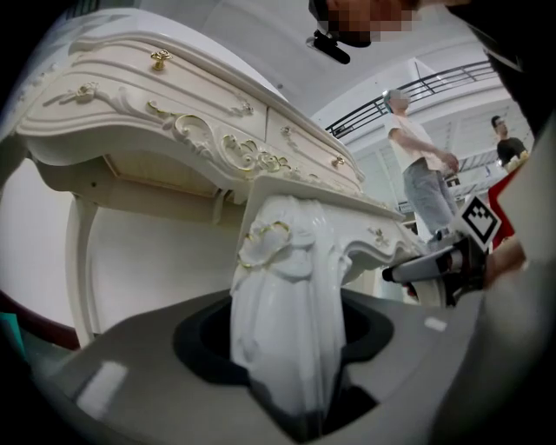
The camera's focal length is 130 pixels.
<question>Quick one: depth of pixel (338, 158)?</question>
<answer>298 mm</answer>
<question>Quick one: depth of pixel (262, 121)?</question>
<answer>197 mm</answer>
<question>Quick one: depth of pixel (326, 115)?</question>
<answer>3508 mm</answer>
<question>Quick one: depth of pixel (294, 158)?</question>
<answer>225 mm</answer>
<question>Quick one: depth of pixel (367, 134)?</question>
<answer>2097 mm</answer>
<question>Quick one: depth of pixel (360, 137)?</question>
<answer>2200 mm</answer>
